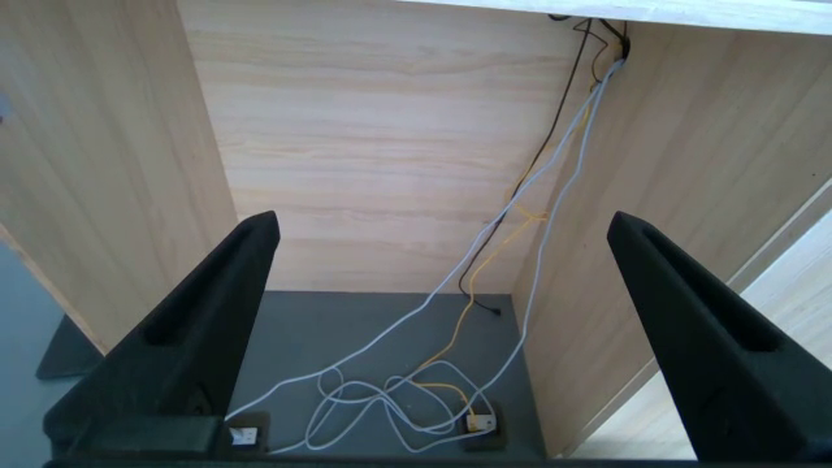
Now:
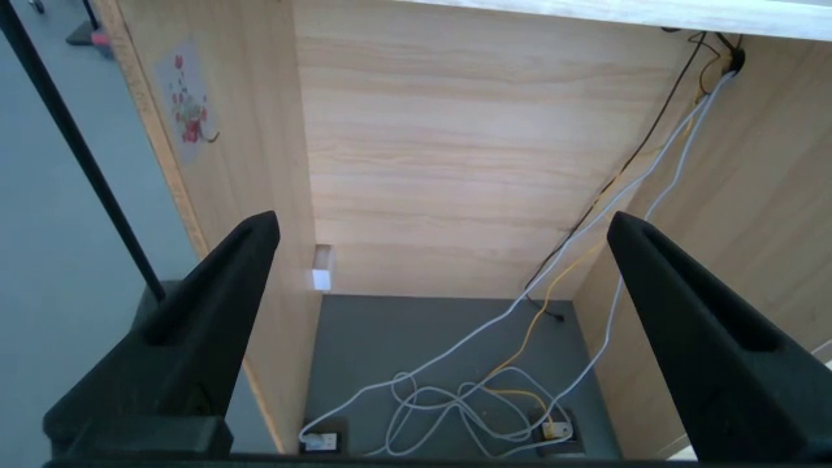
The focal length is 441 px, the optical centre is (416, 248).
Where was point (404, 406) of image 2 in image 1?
[328, 400]
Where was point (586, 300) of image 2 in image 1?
[520, 293]
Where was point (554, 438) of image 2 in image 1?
[477, 431]
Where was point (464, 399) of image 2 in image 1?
[389, 393]
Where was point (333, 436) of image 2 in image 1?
[253, 430]
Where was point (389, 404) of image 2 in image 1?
[313, 399]
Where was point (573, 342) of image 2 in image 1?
[508, 336]
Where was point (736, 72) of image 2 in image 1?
[624, 60]
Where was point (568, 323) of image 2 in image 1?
[505, 316]
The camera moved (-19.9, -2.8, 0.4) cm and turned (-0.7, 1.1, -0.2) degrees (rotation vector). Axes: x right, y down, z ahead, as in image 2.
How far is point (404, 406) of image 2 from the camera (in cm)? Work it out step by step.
Match in image 1: (328, 400)
Lens distortion: small
Without the rotation = (328, 400) rotated by (0.7, -1.1, 0.2) degrees = (319, 394)
Parallax in x = 319 − 404 = -85 px
Pixels from centre = 319 − 416 = -97 px
Depth = (focal length × move right − pixels from centre × move ahead) ÷ parallax = (441 × (-19.9) − (-97) × 0.4) ÷ (-85) = (-8775.9 − (-38.8)) ÷ (-85) = -8737.1 ÷ (-85) = 102.8 cm
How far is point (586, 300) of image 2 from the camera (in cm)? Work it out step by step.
Match in image 1: (520, 293)
Lens distortion: small
Without the rotation = (520, 293) rotated by (0.7, -1.1, 0.2) degrees = (511, 288)
Parallax in x = 511 − 586 = -75 px
Pixels from centre = 511 − 416 = 95 px
Depth = (focal length × move right − pixels from centre × move ahead) ÷ parallax = (441 × (-19.9) − 95 × 0.4) ÷ (-75) = (-8775.9 − 38) ÷ (-75) = -8813.9 ÷ (-75) = 117.5 cm
